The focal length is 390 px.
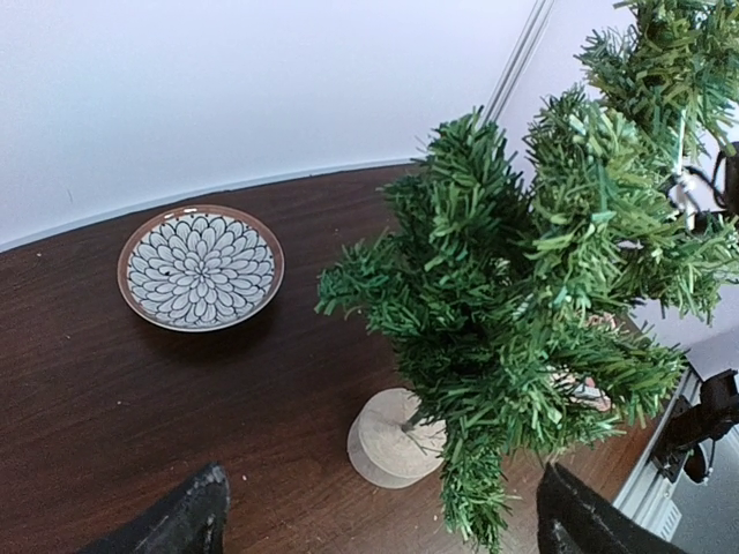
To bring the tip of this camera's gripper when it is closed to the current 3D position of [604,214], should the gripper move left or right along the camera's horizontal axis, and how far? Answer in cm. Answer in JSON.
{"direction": "right", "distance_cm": 6.9}

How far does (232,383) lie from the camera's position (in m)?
0.385

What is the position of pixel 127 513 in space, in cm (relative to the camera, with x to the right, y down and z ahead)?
(-23.1, 20.5, 26.4)

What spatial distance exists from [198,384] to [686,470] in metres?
0.743

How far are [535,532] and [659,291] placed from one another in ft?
1.155

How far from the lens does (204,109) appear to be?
48.3cm

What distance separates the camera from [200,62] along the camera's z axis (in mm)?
425

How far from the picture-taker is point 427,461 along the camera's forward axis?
1.117 feet

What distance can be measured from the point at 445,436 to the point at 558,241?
0.947 ft

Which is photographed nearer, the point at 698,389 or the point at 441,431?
the point at 441,431

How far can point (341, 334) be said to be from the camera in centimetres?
46.8

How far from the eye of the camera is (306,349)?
1.447 ft

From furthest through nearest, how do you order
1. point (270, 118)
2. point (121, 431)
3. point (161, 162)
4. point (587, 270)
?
point (270, 118)
point (161, 162)
point (121, 431)
point (587, 270)

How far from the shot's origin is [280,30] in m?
0.456

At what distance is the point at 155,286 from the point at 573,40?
89.4cm

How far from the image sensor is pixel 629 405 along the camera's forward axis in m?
0.146

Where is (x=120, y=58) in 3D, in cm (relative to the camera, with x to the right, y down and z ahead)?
(-32.2, -28.7, 35.0)

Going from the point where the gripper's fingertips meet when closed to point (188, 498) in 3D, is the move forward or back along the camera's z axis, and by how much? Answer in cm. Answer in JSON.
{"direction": "back", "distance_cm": 2.1}

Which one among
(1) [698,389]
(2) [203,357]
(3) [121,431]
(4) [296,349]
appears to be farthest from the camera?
(1) [698,389]

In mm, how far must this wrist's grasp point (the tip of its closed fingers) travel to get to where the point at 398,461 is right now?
262

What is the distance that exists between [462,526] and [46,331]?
18.59 inches

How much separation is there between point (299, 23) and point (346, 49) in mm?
100

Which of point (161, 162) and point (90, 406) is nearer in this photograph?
point (90, 406)

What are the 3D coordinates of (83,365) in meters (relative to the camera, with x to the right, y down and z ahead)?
(-0.324, 0.083, 0.336)

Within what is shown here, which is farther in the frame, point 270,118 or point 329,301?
point 270,118

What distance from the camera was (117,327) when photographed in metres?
0.378

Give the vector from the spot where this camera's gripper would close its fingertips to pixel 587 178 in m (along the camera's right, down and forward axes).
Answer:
(0.064, -0.088, 0.014)
